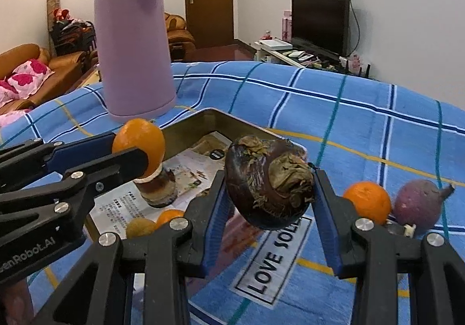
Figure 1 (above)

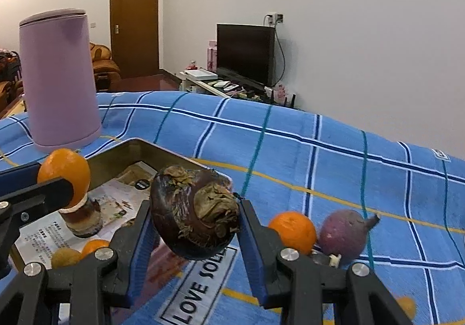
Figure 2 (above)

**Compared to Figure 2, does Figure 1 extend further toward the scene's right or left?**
Left.

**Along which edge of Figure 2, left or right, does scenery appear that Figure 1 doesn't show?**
Right.

